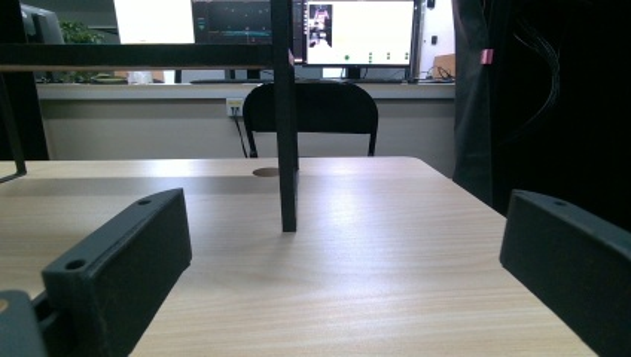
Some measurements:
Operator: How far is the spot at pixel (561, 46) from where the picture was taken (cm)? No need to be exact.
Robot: About 113 centimetres.
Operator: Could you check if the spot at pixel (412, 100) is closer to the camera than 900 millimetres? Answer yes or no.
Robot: No.
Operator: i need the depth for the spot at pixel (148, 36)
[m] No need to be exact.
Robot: About 3.53 metres.
